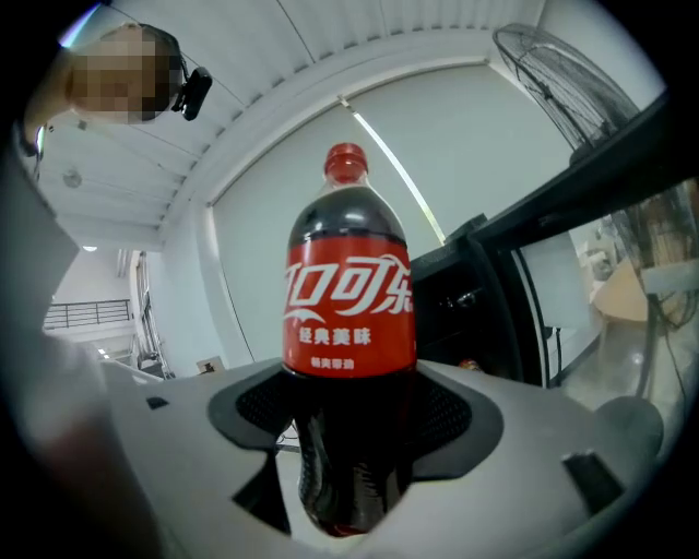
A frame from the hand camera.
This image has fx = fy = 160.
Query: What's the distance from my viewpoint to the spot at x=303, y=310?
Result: approximately 0.077 m
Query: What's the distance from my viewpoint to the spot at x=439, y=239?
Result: approximately 0.894 m
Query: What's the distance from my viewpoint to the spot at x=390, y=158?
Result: approximately 0.969 m
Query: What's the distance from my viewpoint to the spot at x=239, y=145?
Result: approximately 1.167 m
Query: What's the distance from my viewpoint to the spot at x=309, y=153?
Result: approximately 1.153 m
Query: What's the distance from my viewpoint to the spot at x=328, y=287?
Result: approximately 0.074 m
